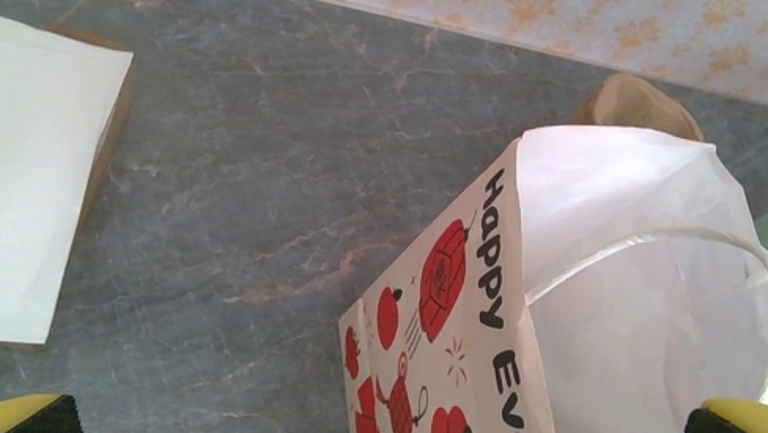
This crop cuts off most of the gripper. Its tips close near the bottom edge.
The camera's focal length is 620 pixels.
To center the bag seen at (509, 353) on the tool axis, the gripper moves 0.045m to the right and 0.073m down.
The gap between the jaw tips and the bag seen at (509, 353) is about 0.135m.
